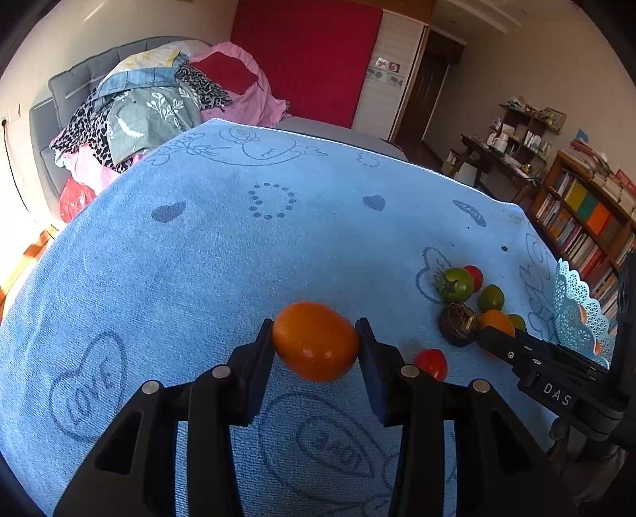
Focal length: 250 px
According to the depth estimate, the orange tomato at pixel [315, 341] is 97 mm from the camera.
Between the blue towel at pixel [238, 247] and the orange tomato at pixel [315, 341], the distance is 121 mm.
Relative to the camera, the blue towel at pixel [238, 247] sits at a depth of 191 mm.
